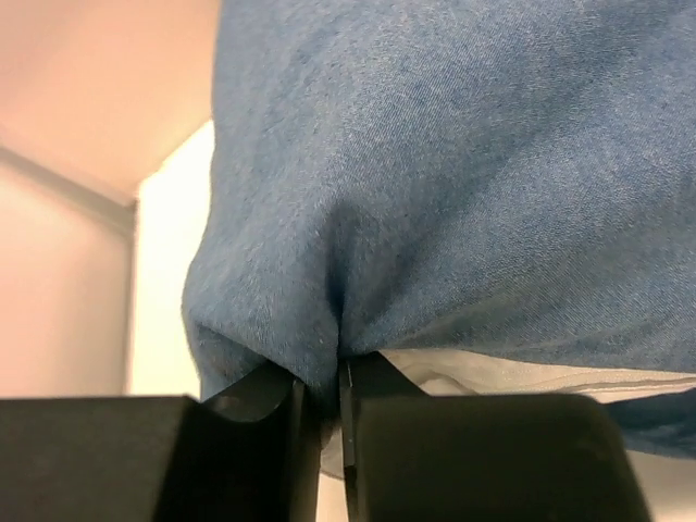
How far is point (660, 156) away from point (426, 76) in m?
0.055

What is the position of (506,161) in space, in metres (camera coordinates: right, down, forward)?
(0.037, -0.024, 0.102)

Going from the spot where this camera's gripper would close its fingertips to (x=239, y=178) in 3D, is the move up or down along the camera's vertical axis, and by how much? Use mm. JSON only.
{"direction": "up", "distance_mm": 45}

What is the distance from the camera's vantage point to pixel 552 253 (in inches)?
3.86

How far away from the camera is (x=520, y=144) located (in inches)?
3.97

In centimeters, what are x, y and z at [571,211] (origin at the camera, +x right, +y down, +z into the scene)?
(5.0, -1.2, 9.6)

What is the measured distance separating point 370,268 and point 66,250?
698 millimetres

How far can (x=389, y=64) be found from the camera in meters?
0.100

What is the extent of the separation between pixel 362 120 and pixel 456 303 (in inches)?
1.89

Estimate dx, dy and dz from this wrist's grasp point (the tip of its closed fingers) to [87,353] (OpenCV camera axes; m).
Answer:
(-0.365, 0.107, 0.450)

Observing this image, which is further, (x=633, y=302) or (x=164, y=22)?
(x=164, y=22)

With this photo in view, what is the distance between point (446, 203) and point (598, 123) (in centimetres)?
3.9

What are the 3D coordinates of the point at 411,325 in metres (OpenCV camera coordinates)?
(0.015, 0.015, 0.104)

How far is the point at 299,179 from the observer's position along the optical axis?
0.345ft

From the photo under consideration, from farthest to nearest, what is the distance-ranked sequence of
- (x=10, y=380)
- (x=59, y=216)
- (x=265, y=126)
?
(x=59, y=216)
(x=10, y=380)
(x=265, y=126)

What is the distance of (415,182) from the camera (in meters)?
0.098

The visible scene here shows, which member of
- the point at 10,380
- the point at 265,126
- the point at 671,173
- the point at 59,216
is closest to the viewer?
the point at 671,173

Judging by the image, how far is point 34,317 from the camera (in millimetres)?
562

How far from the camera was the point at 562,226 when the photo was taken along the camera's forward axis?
0.096m

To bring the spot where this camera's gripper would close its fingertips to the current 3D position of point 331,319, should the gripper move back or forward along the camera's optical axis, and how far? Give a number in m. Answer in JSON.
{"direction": "back", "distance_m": 0.051}

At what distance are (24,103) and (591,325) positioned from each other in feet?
2.522

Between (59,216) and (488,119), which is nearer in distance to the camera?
(488,119)

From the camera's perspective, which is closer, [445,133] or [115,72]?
[445,133]

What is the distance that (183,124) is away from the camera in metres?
0.696

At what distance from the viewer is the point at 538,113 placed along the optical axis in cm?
9.9

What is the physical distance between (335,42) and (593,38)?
0.209ft

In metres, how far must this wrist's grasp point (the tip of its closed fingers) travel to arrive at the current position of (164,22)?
0.589
